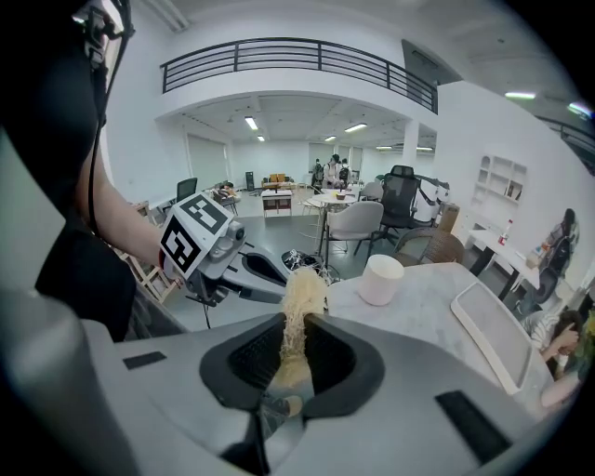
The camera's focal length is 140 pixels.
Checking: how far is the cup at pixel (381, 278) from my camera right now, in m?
0.241
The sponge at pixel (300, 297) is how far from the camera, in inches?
4.0
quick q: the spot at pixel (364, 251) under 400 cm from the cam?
Yes
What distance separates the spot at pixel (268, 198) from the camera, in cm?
257.4
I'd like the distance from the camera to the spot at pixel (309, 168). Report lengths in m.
5.295
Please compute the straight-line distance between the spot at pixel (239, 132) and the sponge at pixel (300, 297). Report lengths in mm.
6045
